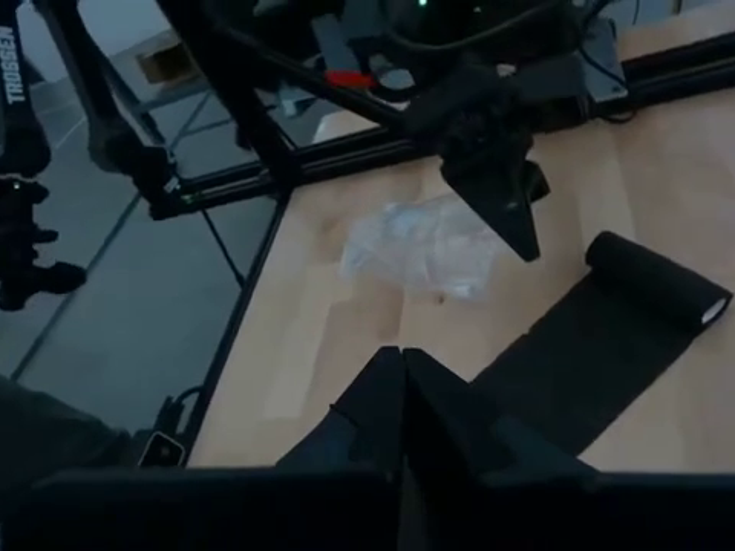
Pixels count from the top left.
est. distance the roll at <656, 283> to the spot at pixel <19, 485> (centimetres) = 90.1
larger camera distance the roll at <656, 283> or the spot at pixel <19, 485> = spot at pixel <19, 485>
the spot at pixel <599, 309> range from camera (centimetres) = 41.7
